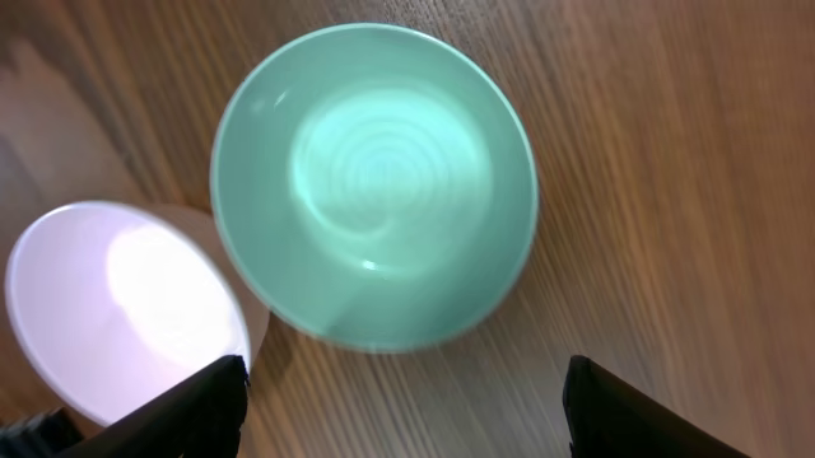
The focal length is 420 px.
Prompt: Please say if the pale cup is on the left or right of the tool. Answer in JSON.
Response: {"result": "left"}

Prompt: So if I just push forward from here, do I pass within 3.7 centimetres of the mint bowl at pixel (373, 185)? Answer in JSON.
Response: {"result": true}

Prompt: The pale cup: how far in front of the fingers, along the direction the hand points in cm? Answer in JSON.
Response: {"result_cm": 12.2}

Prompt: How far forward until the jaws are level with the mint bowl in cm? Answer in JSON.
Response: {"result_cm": 11.8}

